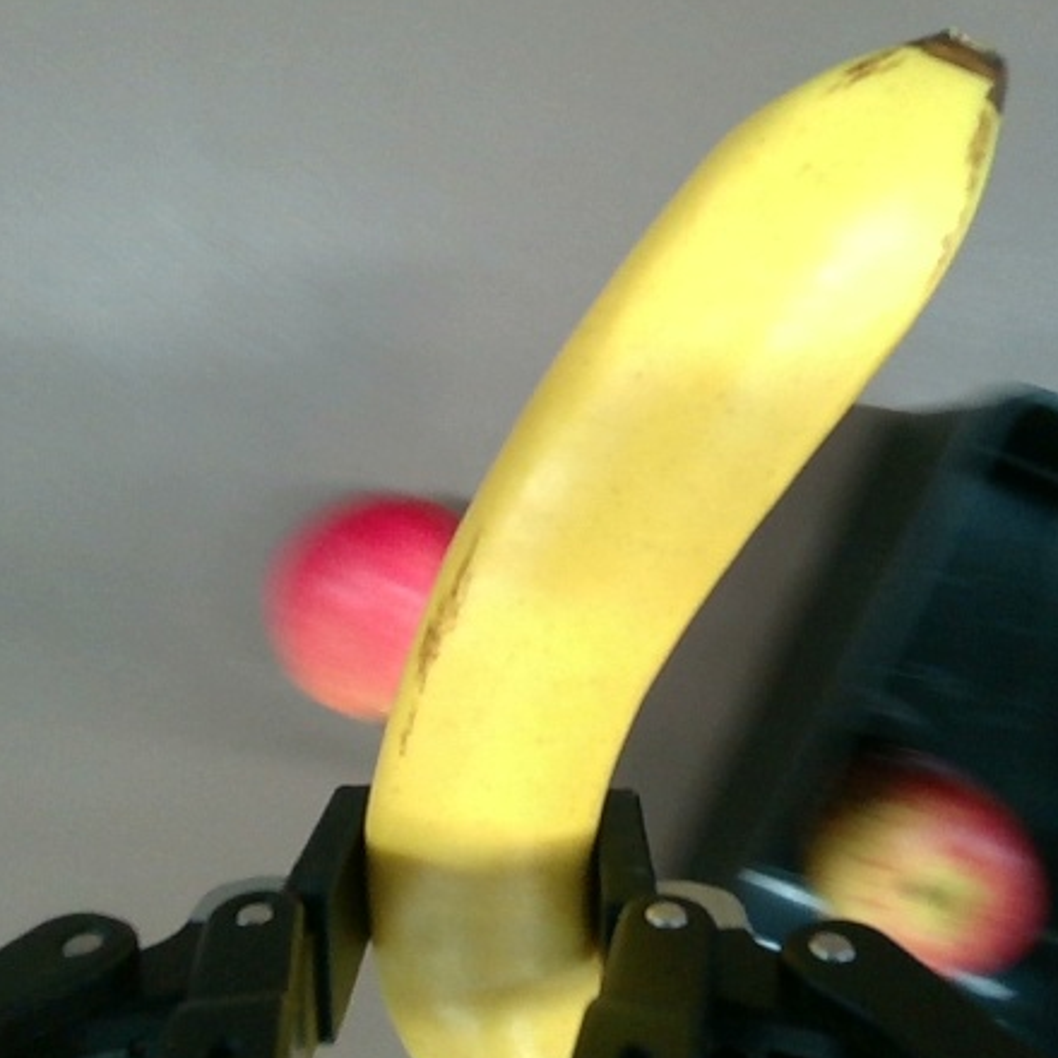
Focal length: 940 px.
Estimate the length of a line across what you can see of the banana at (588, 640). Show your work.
Physical size ≈ 15.6 cm
Edges: (401, 1036), (865, 56)
Size in pixels = √((865 - 401)² + (1036 - 56)²) = 1084 px
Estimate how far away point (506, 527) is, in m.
0.125
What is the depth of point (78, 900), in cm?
39.3
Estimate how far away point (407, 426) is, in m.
0.354
